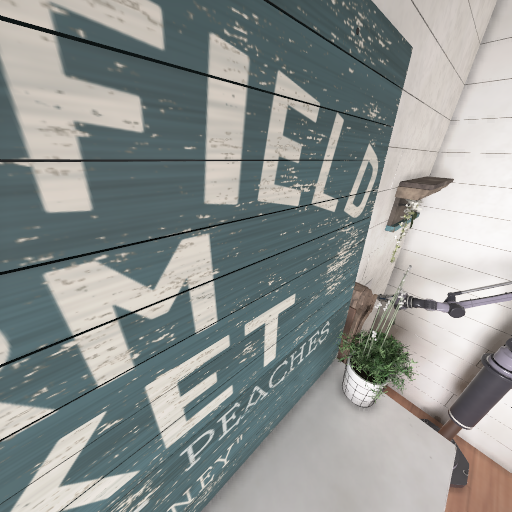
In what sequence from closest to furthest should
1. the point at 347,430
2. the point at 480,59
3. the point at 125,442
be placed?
the point at 125,442, the point at 347,430, the point at 480,59

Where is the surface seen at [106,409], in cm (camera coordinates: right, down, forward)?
(-19.8, 20.3, 27.5)

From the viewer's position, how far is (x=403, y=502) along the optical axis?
1.908 feet

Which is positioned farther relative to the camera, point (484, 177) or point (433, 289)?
point (433, 289)

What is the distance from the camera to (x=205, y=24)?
0.212 m

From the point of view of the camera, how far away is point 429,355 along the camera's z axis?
1.532 metres

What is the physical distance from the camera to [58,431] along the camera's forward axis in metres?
0.243

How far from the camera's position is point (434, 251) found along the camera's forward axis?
1338 mm

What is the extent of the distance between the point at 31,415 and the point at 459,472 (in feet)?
7.375

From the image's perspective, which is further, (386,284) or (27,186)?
(386,284)

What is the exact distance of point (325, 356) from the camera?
85.9 cm

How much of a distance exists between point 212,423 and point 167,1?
653mm

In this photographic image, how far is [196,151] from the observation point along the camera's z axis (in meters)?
0.246

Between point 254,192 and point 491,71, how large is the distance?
1.514 metres

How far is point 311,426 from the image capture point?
0.735 metres

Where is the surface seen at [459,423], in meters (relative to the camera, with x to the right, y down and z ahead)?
(1.197, 0.985, 1.223)

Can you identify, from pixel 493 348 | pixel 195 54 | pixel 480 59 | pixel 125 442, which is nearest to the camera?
pixel 195 54

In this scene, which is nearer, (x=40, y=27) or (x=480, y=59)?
(x=40, y=27)

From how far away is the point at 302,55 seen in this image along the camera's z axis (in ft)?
0.994

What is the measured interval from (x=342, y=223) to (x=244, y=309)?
36.2 centimetres

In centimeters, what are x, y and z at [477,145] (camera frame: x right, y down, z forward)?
(115.2, -57.5, 108.2)

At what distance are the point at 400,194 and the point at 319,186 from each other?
718 mm

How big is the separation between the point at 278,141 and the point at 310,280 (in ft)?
1.141
